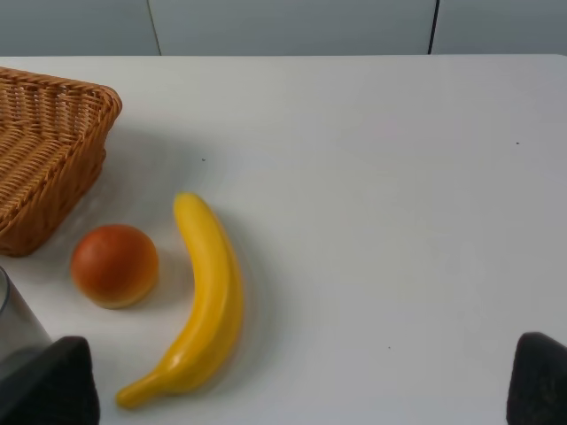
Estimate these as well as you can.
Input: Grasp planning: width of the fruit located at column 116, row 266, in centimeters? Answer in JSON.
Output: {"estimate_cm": 6.6}
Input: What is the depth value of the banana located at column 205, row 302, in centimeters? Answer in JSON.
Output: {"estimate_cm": 38.5}
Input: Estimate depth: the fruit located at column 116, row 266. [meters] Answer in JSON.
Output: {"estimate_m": 0.403}
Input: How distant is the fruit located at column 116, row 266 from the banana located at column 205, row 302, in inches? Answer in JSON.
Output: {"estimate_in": 3.0}
